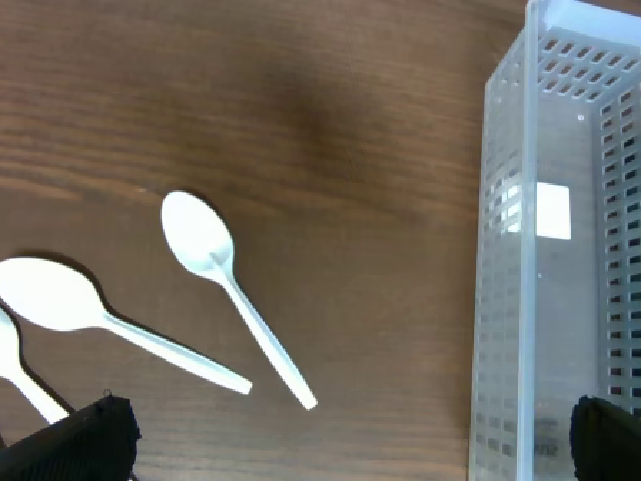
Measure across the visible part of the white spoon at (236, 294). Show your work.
Physical span ≈ 17.3 cm
Endpoints: (169, 194), (311, 407)
Span in the image = √((311 - 169)² + (407 - 194)²) = 256 px
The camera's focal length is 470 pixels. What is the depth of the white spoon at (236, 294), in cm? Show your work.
Depth = focal length · physical span / span in the image = 470 · 17.3 / 256 = 31.8 cm
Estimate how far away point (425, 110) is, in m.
0.375
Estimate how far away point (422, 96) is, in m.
0.377
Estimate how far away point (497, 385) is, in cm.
29.1
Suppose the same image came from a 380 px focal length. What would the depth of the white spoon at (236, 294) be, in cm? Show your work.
Depth = focal length · physical span / span in the image = 380 · 17.3 / 256 = 25.7 cm
